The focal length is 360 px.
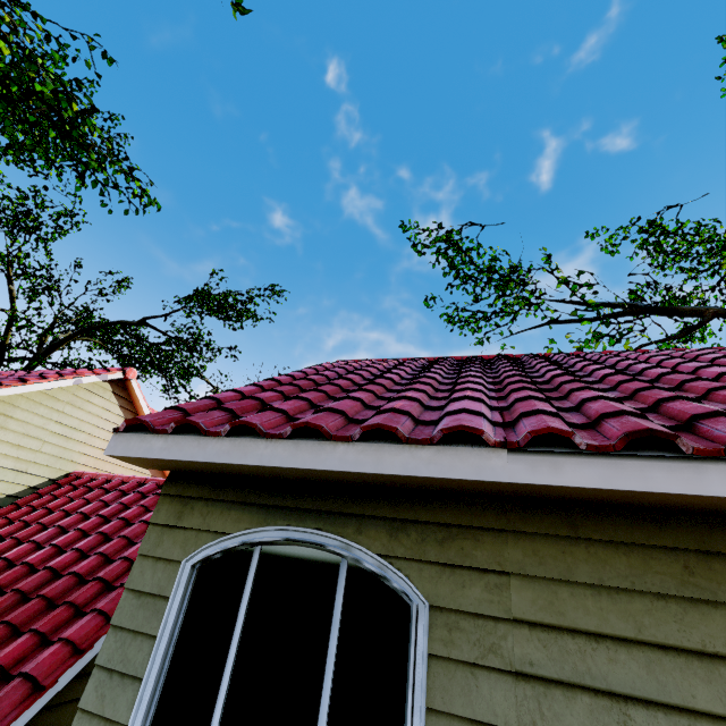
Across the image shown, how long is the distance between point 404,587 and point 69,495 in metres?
8.83

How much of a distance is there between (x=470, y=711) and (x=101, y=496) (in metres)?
8.76

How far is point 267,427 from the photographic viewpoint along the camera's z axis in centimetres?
285

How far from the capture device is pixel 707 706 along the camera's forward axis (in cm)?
182

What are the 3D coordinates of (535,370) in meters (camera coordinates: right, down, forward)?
(2.35, 0.10, 4.92)

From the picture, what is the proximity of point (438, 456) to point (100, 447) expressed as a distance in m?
10.9

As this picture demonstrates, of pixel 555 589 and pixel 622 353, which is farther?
pixel 622 353

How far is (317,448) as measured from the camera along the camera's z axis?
8.59ft

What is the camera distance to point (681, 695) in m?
1.86

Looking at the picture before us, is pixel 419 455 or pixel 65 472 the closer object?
pixel 419 455

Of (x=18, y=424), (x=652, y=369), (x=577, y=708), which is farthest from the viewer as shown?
(x=18, y=424)

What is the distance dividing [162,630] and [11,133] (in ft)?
35.9

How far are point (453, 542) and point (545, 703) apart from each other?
893 mm

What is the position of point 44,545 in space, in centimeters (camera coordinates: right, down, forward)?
(-566, 324, 645)

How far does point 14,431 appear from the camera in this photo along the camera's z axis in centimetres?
810

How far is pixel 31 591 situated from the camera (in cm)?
537

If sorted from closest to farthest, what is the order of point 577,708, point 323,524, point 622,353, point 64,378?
point 577,708
point 323,524
point 622,353
point 64,378

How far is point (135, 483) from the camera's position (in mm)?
8312

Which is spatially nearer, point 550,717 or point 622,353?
point 550,717

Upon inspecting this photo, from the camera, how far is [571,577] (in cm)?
222

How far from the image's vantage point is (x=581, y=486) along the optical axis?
2037mm

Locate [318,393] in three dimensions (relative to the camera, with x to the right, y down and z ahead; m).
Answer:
(-0.49, 0.33, 3.98)

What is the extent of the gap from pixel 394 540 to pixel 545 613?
994 millimetres
